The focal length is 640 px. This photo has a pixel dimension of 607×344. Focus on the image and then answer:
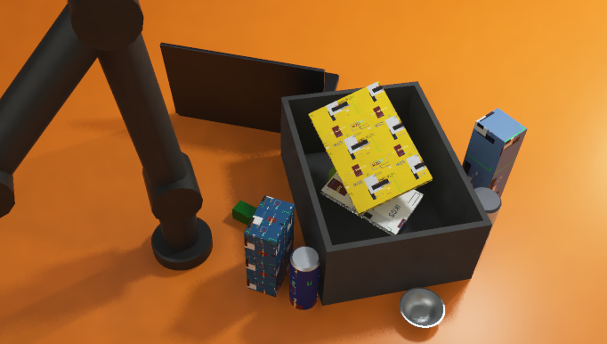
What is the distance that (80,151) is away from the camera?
1.451m

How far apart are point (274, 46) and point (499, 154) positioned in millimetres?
743

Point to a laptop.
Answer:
[237, 86]

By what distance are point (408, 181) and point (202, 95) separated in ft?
1.722

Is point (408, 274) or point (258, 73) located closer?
point (408, 274)

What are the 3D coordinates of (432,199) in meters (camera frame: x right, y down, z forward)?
(0.275, 0.058, 1.360)

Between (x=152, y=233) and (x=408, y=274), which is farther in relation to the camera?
(x=152, y=233)

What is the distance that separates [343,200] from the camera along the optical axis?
1.262m

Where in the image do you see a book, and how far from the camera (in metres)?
(369, 148), 1.248 metres

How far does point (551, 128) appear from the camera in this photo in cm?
154.8

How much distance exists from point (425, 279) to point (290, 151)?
0.369m

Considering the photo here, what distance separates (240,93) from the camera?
142.3 centimetres

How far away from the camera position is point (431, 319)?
46.40 inches

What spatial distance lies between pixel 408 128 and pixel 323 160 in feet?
0.676

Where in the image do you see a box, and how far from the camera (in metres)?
(493, 150), 1.239 metres

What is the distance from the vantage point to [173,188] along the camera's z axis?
108.5 centimetres

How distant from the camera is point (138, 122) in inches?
38.56

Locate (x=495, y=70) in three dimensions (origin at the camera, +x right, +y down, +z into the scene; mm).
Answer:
(507, -267, 1695)

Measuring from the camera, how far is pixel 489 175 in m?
1.281
